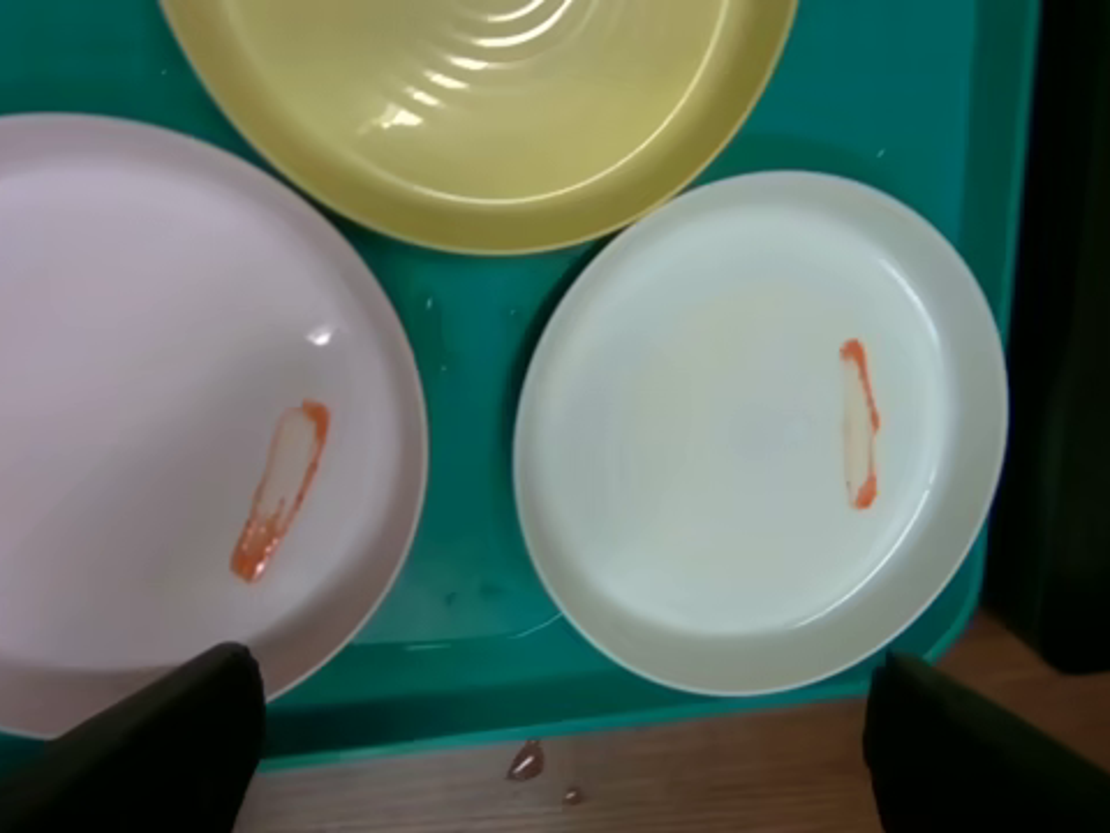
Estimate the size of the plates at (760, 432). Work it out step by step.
Physical span: about 18.8 cm
Edges: (760, 174), (760, 693)
Span in the image = 693 - 174 = 519 px
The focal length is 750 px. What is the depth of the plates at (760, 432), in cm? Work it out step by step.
Distance = focal length * physical span / span in the image = 750 * 18.8 / 519 = 27.2 cm
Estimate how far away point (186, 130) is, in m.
0.224
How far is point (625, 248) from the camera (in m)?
0.244
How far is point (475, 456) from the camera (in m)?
0.262
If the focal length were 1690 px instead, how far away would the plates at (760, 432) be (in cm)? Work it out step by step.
Distance = focal length * physical span / span in the image = 1690 * 18.8 / 519 = 61.2 cm
